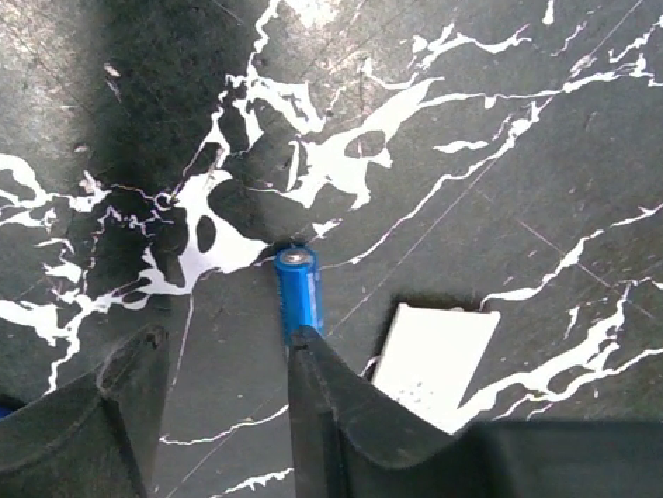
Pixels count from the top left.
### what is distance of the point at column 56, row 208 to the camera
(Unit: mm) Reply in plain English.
The point at column 56, row 208 appears at a camera distance of 133 mm.

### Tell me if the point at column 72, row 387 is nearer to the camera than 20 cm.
Yes

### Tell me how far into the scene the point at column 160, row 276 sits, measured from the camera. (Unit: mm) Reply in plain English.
In this image, the depth of the point at column 160, row 276 is roughly 148 mm.

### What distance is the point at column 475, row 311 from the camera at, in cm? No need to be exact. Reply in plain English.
The distance from the camera to the point at column 475, row 311 is 17 cm.

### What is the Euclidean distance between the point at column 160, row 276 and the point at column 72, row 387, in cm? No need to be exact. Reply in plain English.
The distance from the point at column 160, row 276 to the point at column 72, row 387 is 5 cm.

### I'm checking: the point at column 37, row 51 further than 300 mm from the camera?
No

